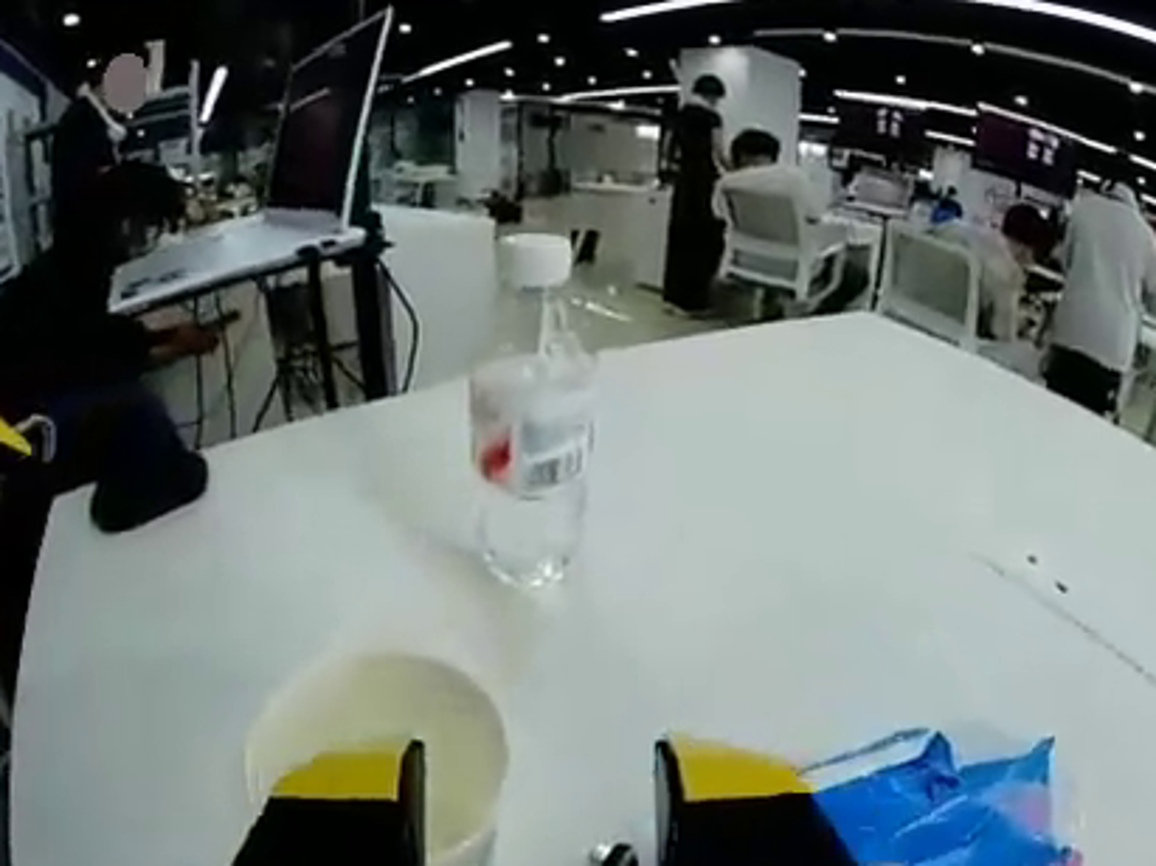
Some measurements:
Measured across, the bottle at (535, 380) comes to 55 mm.
